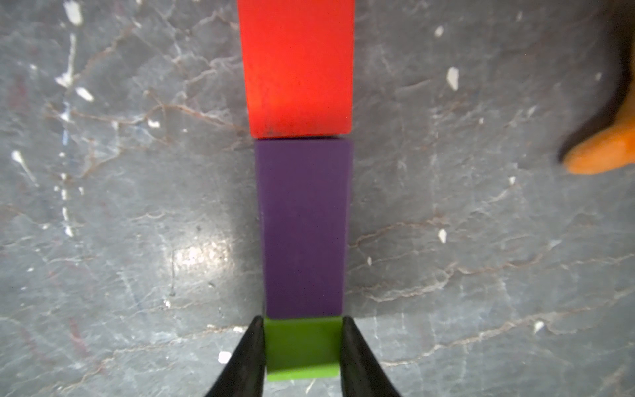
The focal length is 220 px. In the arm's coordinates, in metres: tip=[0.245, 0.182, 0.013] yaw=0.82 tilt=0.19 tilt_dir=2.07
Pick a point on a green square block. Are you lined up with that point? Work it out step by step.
Green square block: at (303, 342)
Spot straight below the gripper: (309, 325)
Gap right in the image ≈ -0.003 m
Gap up in the image ≈ 0.004 m
Image right, in the arm's axes = (cos(yaw), sin(yaw)) = (cos(0.82), sin(0.82)) = (0.682, 0.731)
Image up, in the arm's axes = (-sin(yaw), cos(yaw)) = (-0.731, 0.682)
Move = gap right × image right + gap up × image up = -0.003 × (0.682, 0.731) + 0.004 × (-0.731, 0.682) = (-0.005, 0.001) m
New position = tip + move = (0.245, 0.182) + (-0.005, 0.001) = (0.240, 0.183) m
Distance to move = √((-0.005)² + 0.001²) = 0.005 m
Lined up (within 0.02 m)? 0.005 < 0.02, so yes
